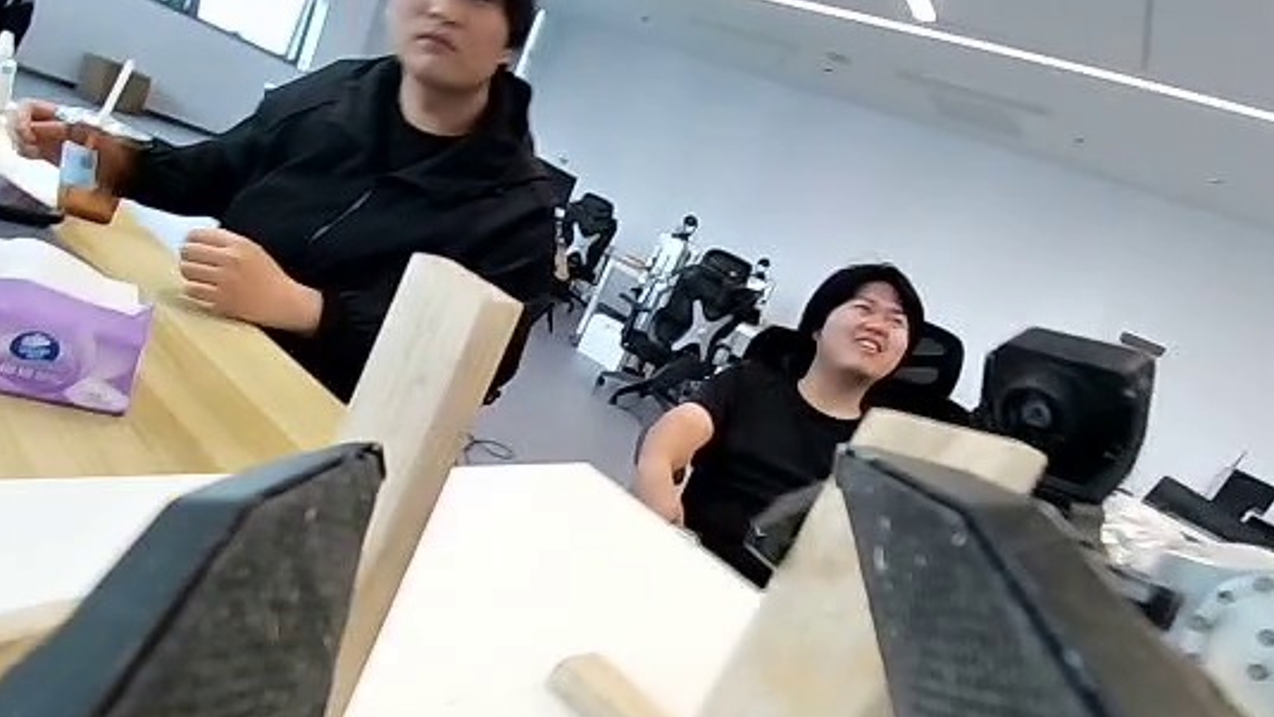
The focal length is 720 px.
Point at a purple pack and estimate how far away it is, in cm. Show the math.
Pixel: (5, 334)
Edge pixels: (24, 397), (45, 287)
Span in the image = √((45 - 24)² + (397 - 287)²) = 112 px
True span ≈ 7.8 cm
Distance = focal length · true span / span in the image = 720 · 7.8 / 112 = 50.1 cm
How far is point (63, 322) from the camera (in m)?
0.503
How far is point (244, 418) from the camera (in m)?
0.608
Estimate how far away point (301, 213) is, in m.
0.934
